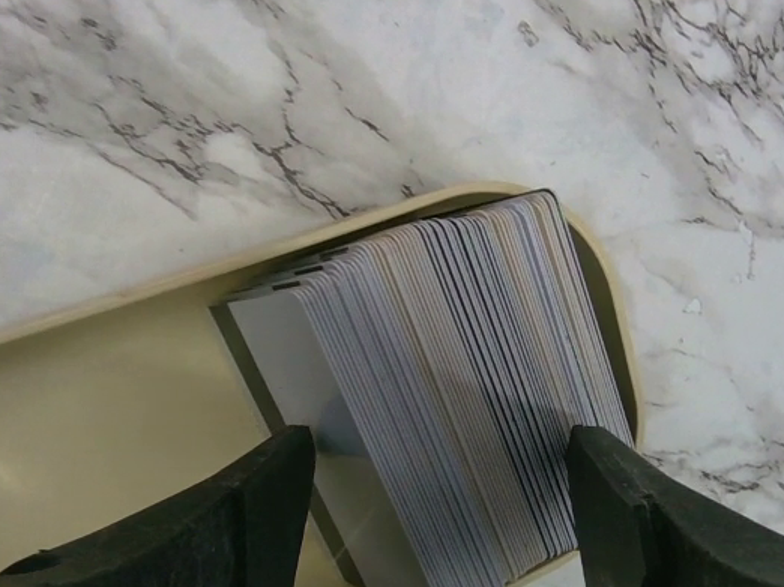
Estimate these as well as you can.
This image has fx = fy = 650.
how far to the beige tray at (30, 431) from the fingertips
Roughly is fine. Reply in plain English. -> Close to 10 centimeters.
